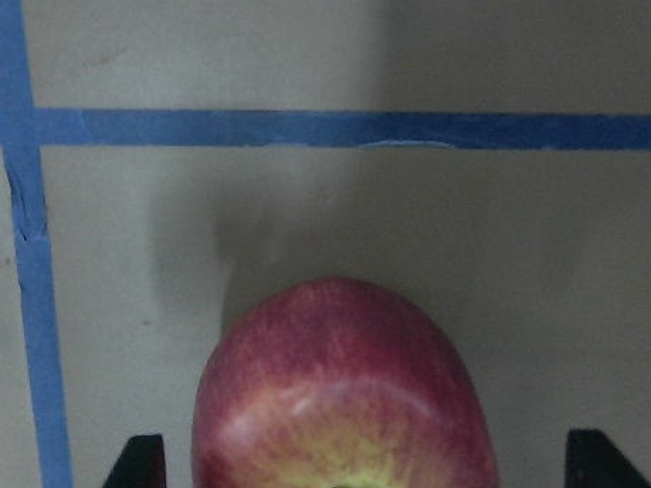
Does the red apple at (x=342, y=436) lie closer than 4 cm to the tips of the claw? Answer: Yes
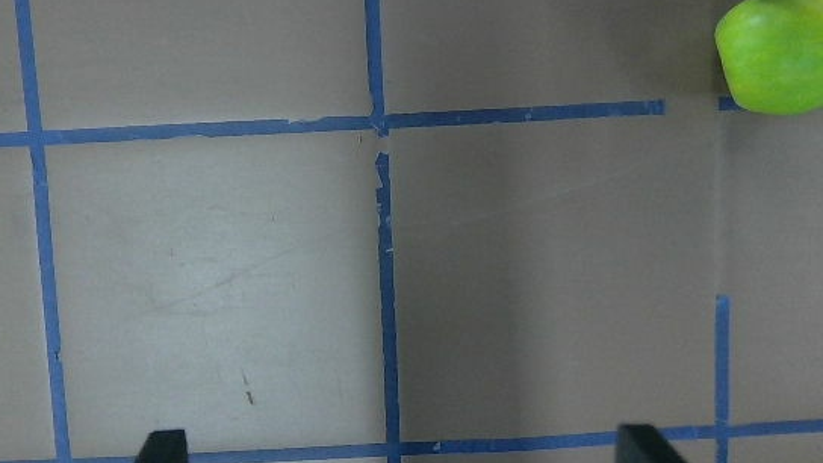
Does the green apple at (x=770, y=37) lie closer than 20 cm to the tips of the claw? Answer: No
